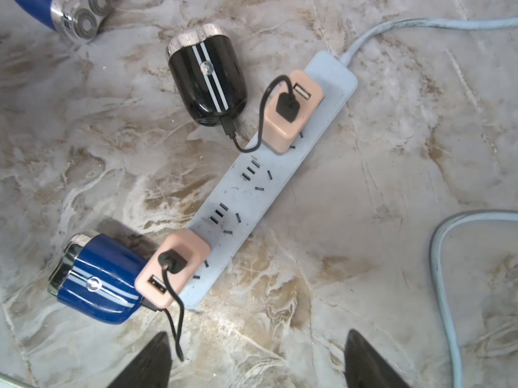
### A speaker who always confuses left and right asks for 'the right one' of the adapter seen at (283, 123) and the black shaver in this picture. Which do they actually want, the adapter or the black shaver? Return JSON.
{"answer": "the black shaver"}

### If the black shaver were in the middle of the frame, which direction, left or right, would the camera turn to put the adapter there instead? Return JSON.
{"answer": "right"}

